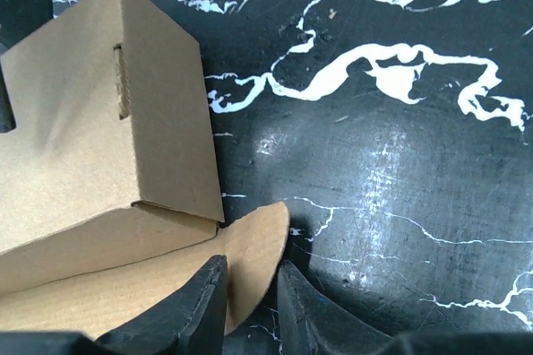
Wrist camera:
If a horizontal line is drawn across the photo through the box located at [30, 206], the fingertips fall below it.
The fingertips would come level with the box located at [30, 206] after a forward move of 1.4 cm.
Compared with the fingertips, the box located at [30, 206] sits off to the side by 8.3 cm left.
